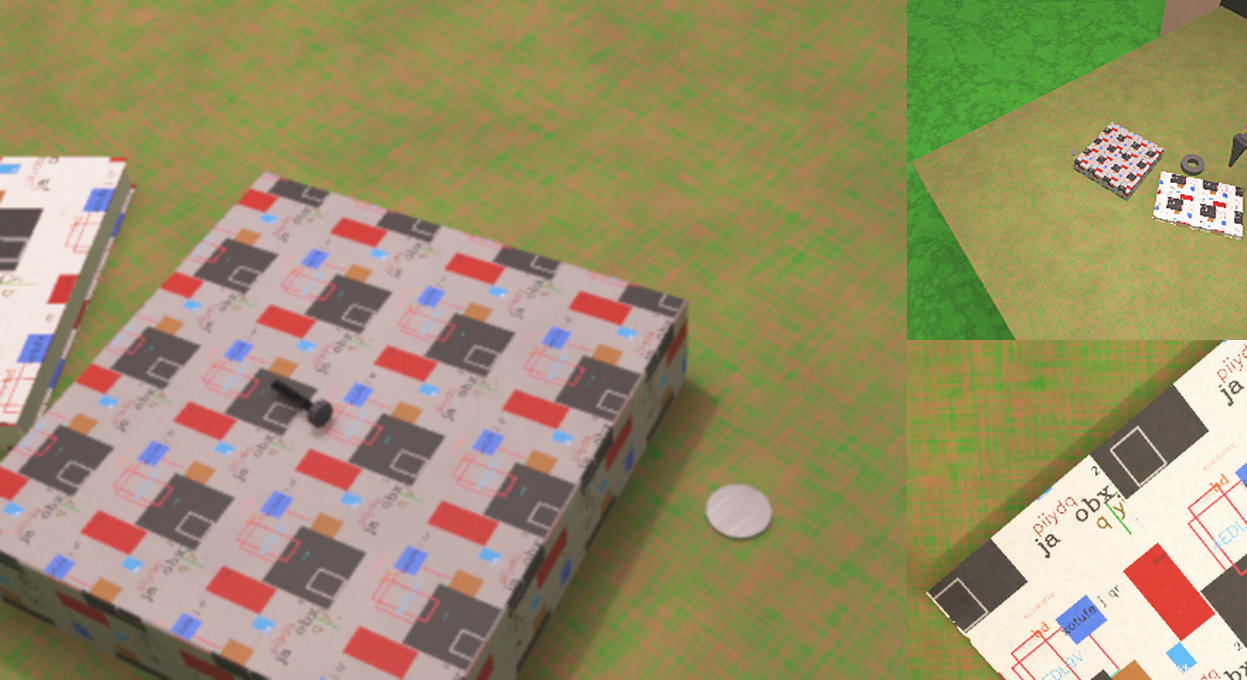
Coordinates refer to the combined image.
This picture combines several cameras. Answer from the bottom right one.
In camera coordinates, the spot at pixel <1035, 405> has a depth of 27.2 cm.
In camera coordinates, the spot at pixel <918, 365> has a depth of 27.0 cm.
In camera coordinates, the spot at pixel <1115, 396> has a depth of 27.2 cm.
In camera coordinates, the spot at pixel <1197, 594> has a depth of 26.0 cm.
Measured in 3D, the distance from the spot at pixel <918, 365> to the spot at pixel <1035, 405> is 4.6 cm.
